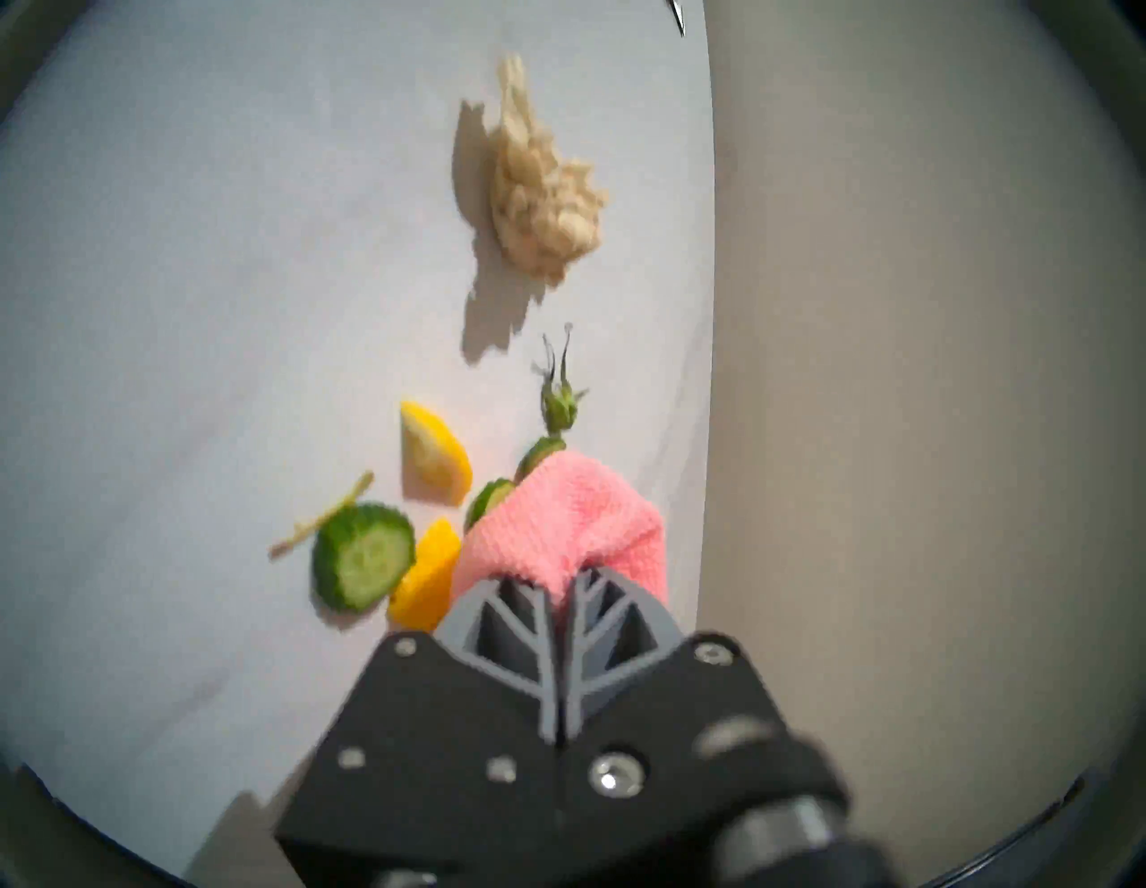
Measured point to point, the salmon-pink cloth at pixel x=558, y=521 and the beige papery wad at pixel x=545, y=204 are 4 inches apart.
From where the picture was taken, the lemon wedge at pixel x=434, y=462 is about 5 inches away.
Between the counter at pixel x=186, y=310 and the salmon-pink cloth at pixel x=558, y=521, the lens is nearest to the counter.
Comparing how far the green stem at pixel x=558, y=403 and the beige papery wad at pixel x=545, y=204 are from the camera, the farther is the green stem.
